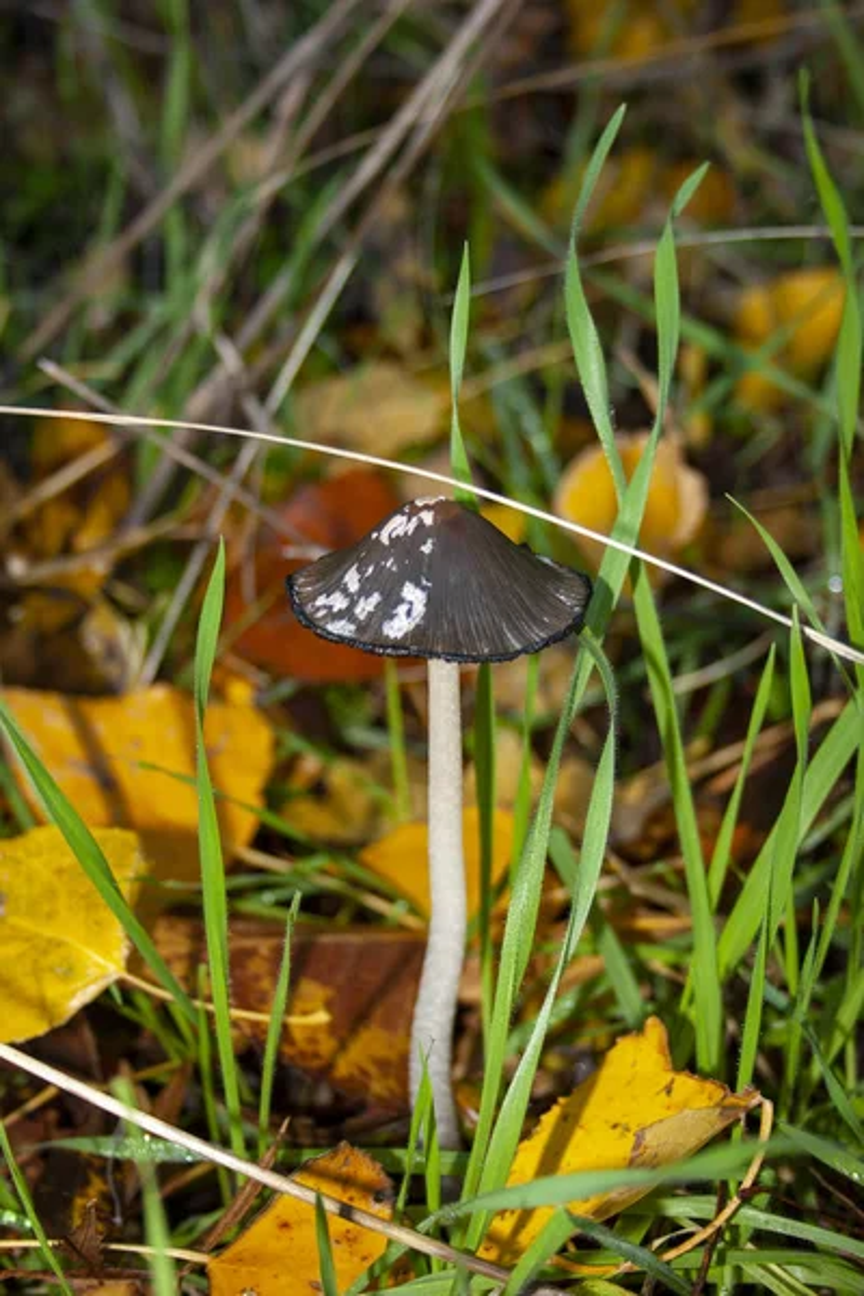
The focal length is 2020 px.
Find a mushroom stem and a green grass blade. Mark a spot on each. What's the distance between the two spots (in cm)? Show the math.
Mushroom stem: pixel (441, 908), depth ~ 45.0 cm
Green grass blade: pixel (579, 910), depth ~ 40.7 cm
Difference in the image plane ~ 2.8 cm
Depth difference = 45.0 - 40.7 = 4.3 cm
Distance = sqrt(difference in the image plane**2 + depth difference**2) = sqrt(2.8**2 + 4.3**2) = 5.1 cm
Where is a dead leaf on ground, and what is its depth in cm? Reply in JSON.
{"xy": [616, 1132], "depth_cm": 42.5}
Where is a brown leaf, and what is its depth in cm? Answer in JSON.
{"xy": [320, 983], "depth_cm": 50.7}
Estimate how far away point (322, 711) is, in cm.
65.3
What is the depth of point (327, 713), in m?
0.65
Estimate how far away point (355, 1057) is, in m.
0.49
